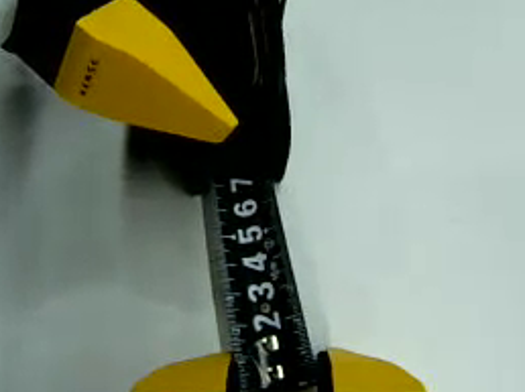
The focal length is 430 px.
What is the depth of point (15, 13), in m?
0.090
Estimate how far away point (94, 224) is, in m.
0.157
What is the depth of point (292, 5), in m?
0.220
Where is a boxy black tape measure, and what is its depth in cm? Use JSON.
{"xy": [259, 307], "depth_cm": 11.5}
